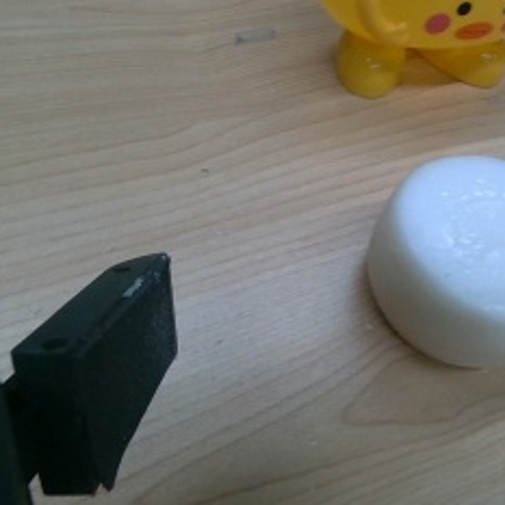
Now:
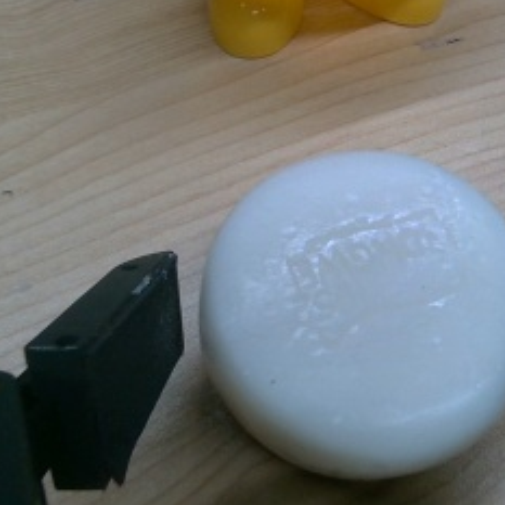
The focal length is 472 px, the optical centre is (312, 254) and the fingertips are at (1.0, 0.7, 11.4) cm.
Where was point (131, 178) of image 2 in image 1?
[291, 170]
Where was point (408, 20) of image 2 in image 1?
[478, 82]
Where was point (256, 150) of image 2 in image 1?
[377, 160]
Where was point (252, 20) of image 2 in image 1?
[371, 70]
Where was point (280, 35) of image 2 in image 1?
[389, 83]
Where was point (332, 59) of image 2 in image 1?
[425, 104]
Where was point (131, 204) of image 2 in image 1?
[293, 187]
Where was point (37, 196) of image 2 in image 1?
[226, 174]
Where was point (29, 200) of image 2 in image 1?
[220, 177]
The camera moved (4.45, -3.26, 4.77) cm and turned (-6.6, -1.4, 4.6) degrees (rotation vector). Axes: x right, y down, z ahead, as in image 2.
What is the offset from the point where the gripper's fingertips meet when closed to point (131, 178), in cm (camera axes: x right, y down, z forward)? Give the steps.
In image 1: (291, 170)
Lens distortion: small
Without the rotation = (291, 170) rotated by (6.6, 1.4, -4.6) degrees = (293, 114)
Parallax in x = 293 - 131 = 162 px
Pixels from centre = 293 - 312 = -19 px
Depth = (focal length * move right - pixels from centre * move ahead) / parallax = (472 * 4.45 - (-19) * 4.77) / 162 = (2100.4 - (-90.63)) / 162 = 2191.03 / 162 = 13.5 cm
Right of the camera = (x - centre x) * depth / focal length = (131 - 312) * 13.5 / 472 = -5.2 cm
Down from the camera = (y - centre y) * depth / focal length = (178 - 254) * 13.5 / 472 = -2.2 cm
Offset = (right, down, depth) - fingertips = (-5.2, -2.2, 13.5) - (1.0, 0.7, 11.4) = (-6.2, -2.9, 2.1) cm
Is that point where the fingertips would close? no
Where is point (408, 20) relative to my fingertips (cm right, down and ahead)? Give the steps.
In image 1: (478, 82)
Lens distortion: small
Without the rotation = (478, 82) rotated by (6.6, 1.4, -4.6) degrees = (483, 1)
Parallax in x = 483 - 408 = 75 px
Pixels from centre = 483 - 312 = 171 px
Depth = (focal length * move right - pixels from centre * move ahead) / parallax = (472 * 4.45 - 171 * 4.77) / 75 = (2100.4 - 815.67) / 75 = 1284.73 / 75 = 17.1 cm
Right of the camera = (x - centre x) * depth / focal length = (408 - 312) * 17.1 / 472 = 3.5 cm
Down from the camera = (y - centre y) * depth / focal length = (20 - 254) * 17.1 / 472 = -8.5 cm
Offset = (right, down, depth) - fingertips = (3.5, -8.5, 17.1) - (1.0, 0.7, 11.4) = (2.5, -9.2, 5.7) cm
Is that point where the fingertips would close? no
